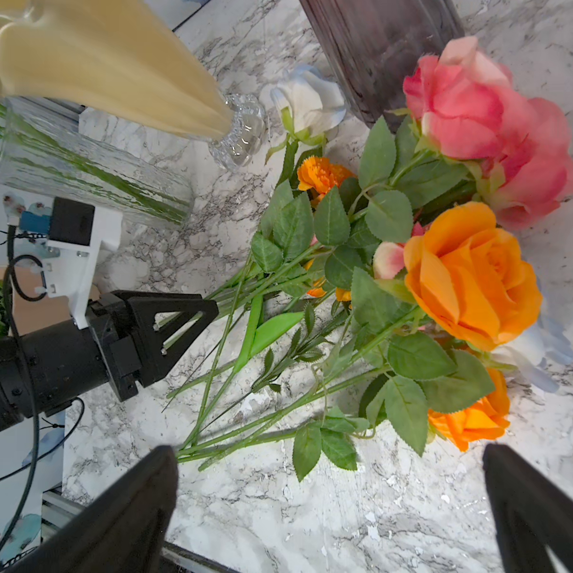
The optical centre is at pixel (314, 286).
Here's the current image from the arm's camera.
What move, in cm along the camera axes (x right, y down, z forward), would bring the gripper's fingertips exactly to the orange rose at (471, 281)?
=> 7.1, -5.2, 6.1
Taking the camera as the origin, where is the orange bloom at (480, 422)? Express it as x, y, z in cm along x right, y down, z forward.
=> 10.2, 8.4, 20.7
